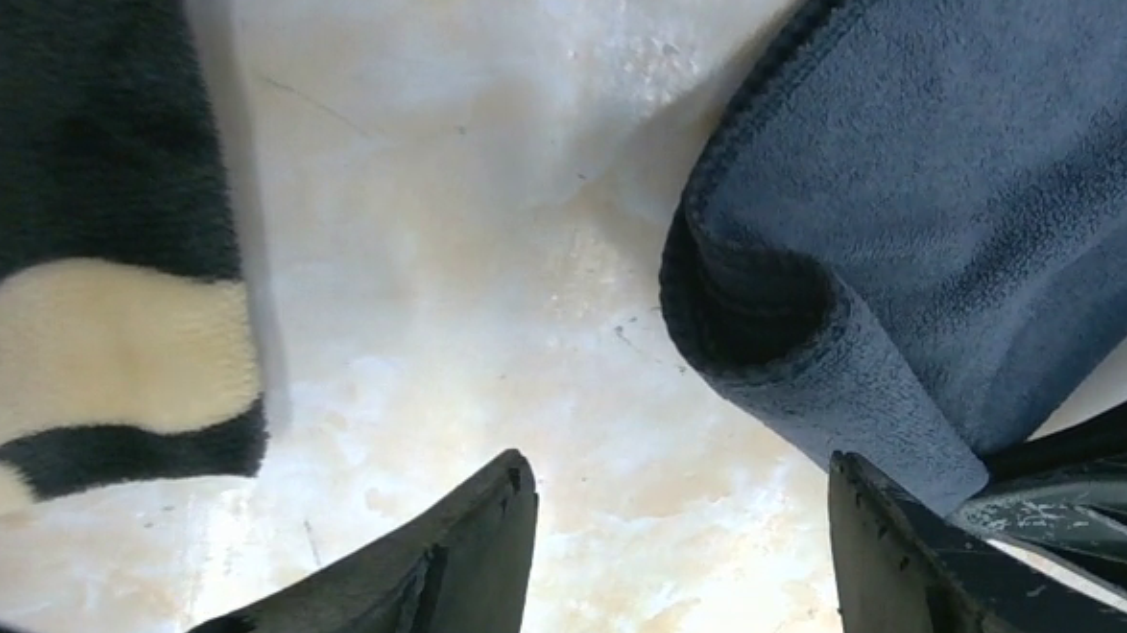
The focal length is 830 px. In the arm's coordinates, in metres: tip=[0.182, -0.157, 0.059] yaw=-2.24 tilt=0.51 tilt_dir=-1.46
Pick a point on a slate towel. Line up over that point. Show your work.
Slate towel: pixel (1053, 79)
Where the gripper would land: (596, 345)
Error right in the image: about 0.108 m
Error up in the image: about 0.055 m
Image right, in the arm's axes = (cos(yaw), sin(yaw)) = (cos(-2.24), sin(-2.24)) = (-0.620, -0.784)
Image up, in the arm's axes = (-sin(yaw), cos(yaw)) = (0.784, -0.620)
Move = error right * image right + error up * image up = 0.108 * (-0.620, -0.784) + 0.055 * (0.784, -0.620) = (-0.024, -0.119) m
New position = tip + move = (0.182, -0.157) + (-0.024, -0.119) = (0.158, -0.276) m
Distance to move = sqrt((-0.024)^2 + (-0.119)^2) = 0.121 m
Lined up to begin with (within 0.02 m)? 0.121 >= 0.02, so no
